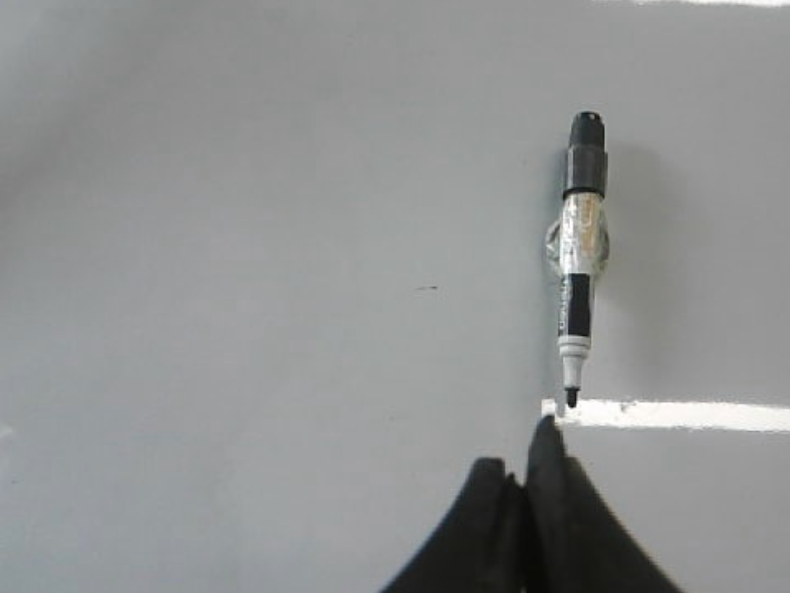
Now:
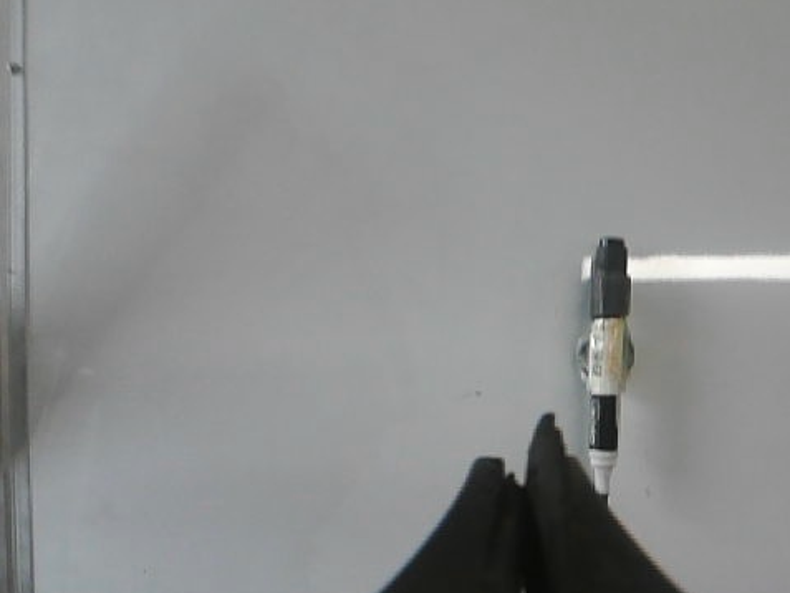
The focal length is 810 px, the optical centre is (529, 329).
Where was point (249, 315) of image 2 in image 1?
[174, 191]
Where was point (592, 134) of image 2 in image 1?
[567, 24]
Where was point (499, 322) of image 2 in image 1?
[459, 210]
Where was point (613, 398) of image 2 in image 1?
[586, 278]
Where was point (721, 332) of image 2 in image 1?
[704, 231]
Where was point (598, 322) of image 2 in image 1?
[571, 198]
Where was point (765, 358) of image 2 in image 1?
[754, 260]
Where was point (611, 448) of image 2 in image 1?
[583, 334]
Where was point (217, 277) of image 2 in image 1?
[143, 149]
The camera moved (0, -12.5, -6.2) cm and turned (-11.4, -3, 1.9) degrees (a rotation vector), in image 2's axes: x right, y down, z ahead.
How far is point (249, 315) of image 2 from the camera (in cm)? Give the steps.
Match in image 1: (174, 191)
Lens distortion: small
Corrected for the turn = (174, 191) rotated by (11.4, 3, -1.9) degrees = (199, 34)
Shift in y = 34 - 315 = -281 px
Pixels from centre = 34 - 329 = -295 px
Depth = (focal length · move down - pixels from centre · move ahead) / shift = (810 · (-12.5) - (-295) · (-6.2)) / (-281) = (-10125 - 1829) / (-281) = -11954 / (-281) = 42.5 cm
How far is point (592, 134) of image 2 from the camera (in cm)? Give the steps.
Match in image 1: (567, 24)
Lens distortion: small
Corrected for the turn = (567, 24) rotated by (11.4, 3, -1.9) degrees = (602, -181)
Shift in y = -181 - 134 = -315 px
Pixels from centre = -181 - 329 = -510 px
Depth = (focal length · move down - pixels from centre · move ahead) / shift = (810 · (-12.5) - (-510) · (-6.2)) / (-315) = (-10125 - 3162) / (-315) = -13287 / (-315) = 42.2 cm
